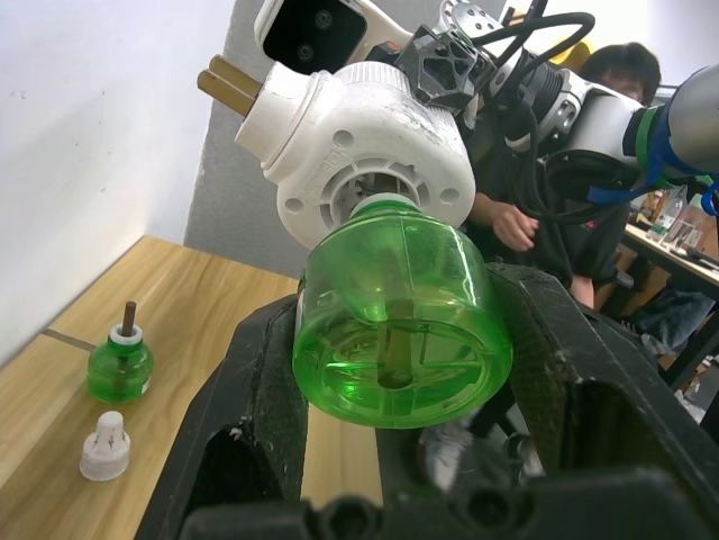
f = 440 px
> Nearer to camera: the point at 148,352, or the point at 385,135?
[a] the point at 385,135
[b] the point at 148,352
a
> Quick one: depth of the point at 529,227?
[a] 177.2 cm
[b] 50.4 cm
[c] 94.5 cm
c
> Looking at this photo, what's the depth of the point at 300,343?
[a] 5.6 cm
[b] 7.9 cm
b
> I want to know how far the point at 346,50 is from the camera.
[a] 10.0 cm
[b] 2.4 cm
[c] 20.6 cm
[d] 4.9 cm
c
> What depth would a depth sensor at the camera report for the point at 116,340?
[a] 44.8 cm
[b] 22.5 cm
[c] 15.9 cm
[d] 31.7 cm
d
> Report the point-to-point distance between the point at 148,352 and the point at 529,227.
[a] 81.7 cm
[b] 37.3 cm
a
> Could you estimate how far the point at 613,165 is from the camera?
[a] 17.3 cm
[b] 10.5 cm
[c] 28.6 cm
c
